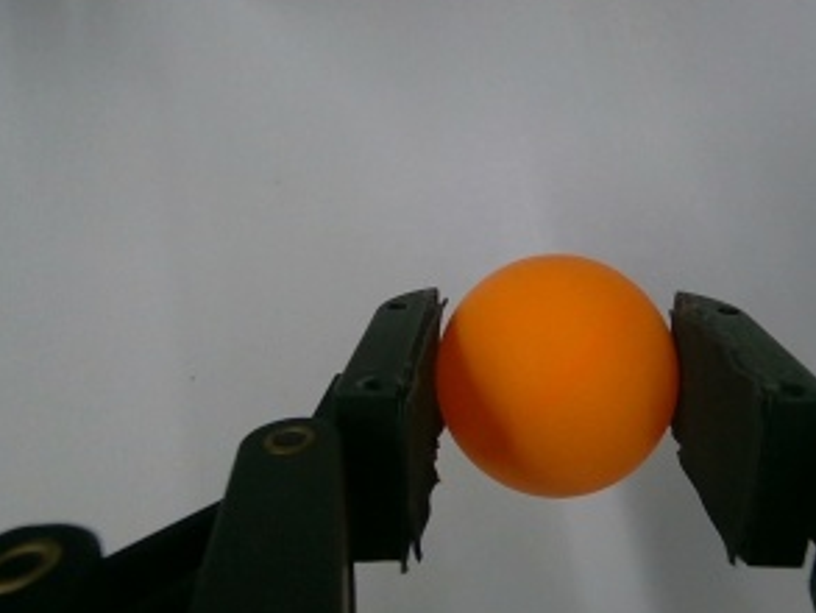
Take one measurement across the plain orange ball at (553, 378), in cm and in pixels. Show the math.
True size ≈ 3.1 cm
Opposite edges: (475, 457), (642, 290)
Size in the image = sqrt((642 - 475)^2 + (457 - 290)^2) = 236 px
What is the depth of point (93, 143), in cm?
22.4
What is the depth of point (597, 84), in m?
0.212
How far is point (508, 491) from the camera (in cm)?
18.5
